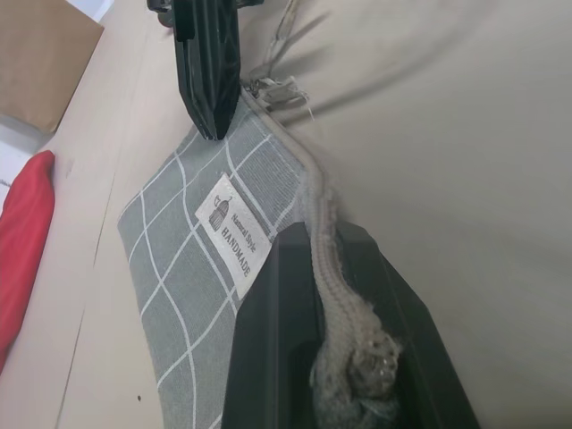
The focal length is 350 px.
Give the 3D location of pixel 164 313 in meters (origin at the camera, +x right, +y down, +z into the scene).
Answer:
(-0.054, 0.045, 0.155)

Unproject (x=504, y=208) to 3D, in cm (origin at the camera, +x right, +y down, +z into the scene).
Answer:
(5.8, -0.1, 9.2)

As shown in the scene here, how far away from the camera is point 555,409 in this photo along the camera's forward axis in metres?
0.072

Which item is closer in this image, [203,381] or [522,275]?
[522,275]

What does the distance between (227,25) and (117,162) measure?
0.207 metres

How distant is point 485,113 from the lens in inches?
4.18

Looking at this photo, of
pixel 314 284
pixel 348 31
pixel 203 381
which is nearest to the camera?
pixel 314 284

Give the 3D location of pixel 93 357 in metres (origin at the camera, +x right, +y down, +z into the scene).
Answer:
(-0.123, 0.093, 0.223)

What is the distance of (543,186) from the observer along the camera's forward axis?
8.8cm

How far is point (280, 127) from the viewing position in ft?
0.504

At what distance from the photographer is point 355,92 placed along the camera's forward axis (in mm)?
144

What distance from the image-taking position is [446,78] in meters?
0.120

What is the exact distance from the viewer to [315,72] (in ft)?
0.545

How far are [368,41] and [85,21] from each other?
0.658 m

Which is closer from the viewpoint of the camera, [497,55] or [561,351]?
[561,351]

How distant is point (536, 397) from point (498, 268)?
0.029 metres

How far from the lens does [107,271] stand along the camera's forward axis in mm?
248

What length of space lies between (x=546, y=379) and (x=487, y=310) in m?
0.017

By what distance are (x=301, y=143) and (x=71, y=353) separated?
0.228 m

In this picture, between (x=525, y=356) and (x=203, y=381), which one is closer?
(x=525, y=356)

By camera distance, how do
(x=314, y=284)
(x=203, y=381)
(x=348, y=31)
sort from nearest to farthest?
(x=314, y=284), (x=203, y=381), (x=348, y=31)

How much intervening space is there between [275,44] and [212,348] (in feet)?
0.538

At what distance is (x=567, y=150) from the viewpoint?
0.289 feet
